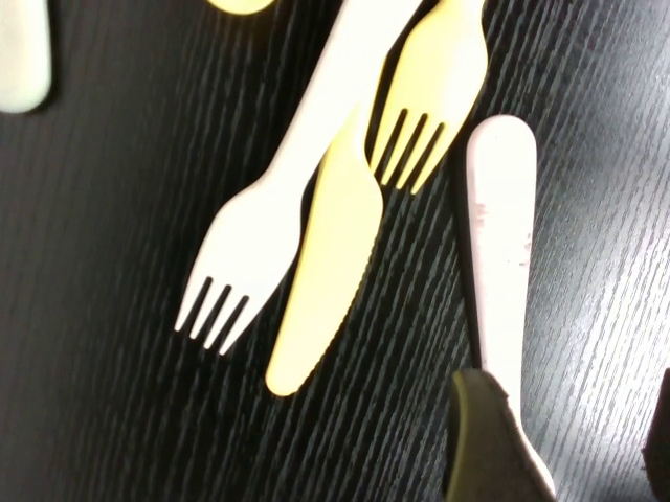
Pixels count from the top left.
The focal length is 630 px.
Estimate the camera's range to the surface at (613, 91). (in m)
0.201
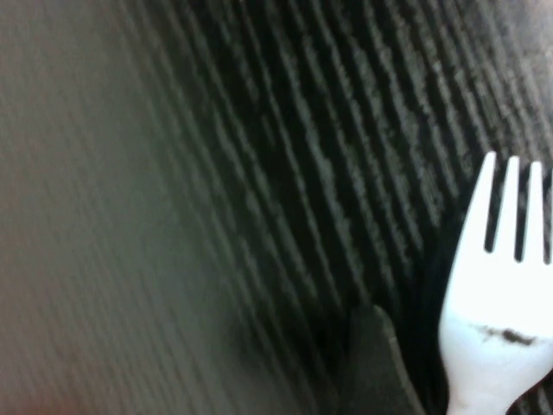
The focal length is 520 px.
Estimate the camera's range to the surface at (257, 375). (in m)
0.126
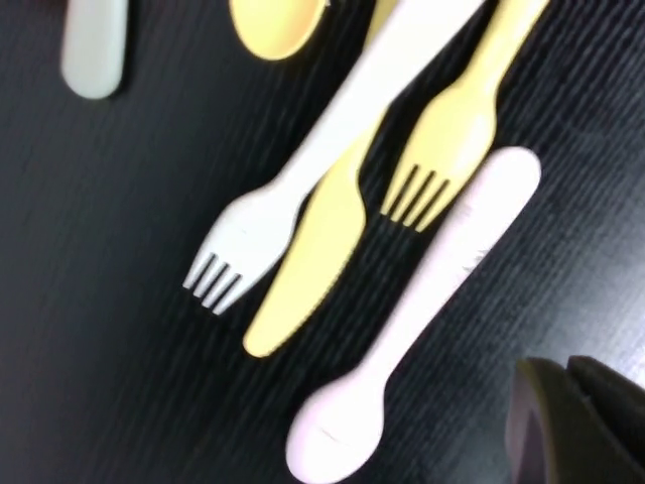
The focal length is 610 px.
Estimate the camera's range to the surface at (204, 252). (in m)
0.236
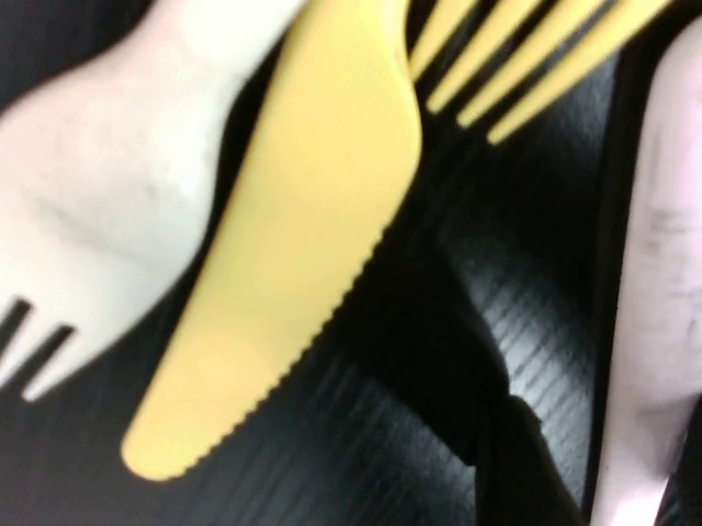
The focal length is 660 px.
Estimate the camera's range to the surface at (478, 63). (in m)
0.083
